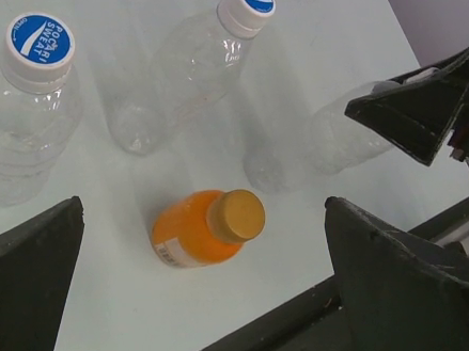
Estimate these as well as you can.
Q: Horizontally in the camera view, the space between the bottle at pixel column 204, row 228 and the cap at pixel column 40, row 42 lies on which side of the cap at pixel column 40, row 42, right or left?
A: right
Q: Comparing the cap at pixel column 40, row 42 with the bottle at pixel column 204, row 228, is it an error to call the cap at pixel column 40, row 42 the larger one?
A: yes
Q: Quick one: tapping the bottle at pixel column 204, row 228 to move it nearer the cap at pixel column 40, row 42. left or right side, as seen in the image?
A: right
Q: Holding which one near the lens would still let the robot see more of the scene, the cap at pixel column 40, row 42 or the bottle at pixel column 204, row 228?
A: the cap
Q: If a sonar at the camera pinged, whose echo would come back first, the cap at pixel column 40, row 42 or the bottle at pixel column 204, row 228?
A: the cap
